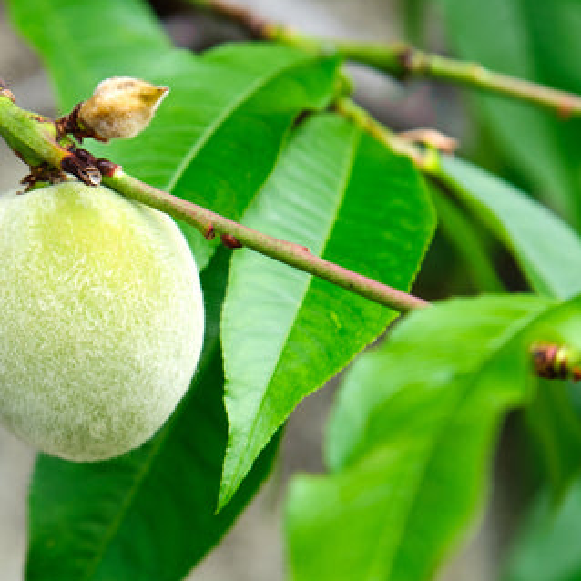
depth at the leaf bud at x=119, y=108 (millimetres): 243
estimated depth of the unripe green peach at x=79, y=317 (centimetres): 26.1
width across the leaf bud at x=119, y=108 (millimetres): 8
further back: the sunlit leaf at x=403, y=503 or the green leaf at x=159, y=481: green leaf
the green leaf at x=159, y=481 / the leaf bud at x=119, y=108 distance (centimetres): 8.5
